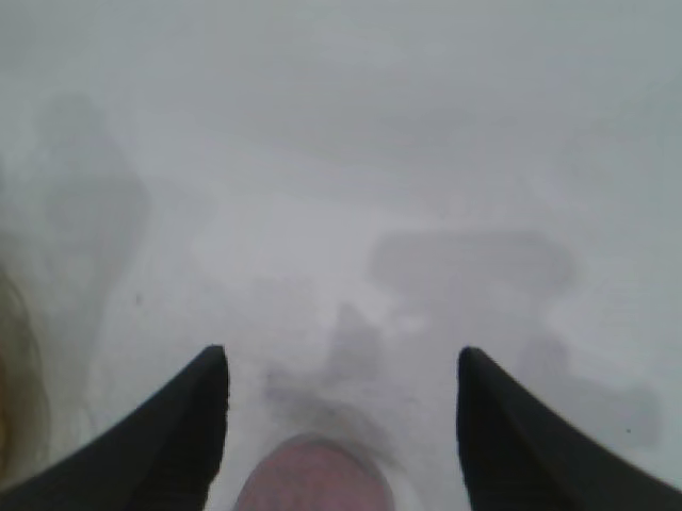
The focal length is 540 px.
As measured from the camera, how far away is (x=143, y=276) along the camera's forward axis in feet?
0.88

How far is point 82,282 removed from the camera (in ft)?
0.90

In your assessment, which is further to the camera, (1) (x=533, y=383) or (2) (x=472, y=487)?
(1) (x=533, y=383)

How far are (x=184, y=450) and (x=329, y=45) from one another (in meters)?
0.22

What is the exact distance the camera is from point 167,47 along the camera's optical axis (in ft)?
0.94

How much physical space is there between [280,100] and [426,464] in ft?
0.59

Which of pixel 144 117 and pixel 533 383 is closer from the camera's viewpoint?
pixel 533 383

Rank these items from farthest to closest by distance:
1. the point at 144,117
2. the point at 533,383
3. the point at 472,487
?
the point at 144,117 → the point at 533,383 → the point at 472,487

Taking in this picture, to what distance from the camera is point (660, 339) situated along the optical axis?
8.44 inches

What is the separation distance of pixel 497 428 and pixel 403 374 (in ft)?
0.46

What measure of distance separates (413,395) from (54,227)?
199 millimetres

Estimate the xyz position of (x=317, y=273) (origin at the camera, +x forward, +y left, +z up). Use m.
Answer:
(0.249, 0.013, -0.013)

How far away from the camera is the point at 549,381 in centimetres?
22.0

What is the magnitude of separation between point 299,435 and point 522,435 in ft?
0.55

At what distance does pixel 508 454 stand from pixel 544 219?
0.16 metres

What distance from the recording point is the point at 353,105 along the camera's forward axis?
25.9 cm

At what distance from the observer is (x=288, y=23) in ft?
0.90

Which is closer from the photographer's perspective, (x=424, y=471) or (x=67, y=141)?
(x=424, y=471)

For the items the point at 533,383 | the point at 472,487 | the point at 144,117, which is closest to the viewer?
the point at 472,487

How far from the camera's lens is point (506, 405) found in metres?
0.09

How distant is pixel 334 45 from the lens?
0.874ft

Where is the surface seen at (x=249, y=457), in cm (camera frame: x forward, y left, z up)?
(24.2, 4.2, -9.4)

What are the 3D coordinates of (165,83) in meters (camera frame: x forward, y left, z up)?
(0.284, 0.092, 0.083)
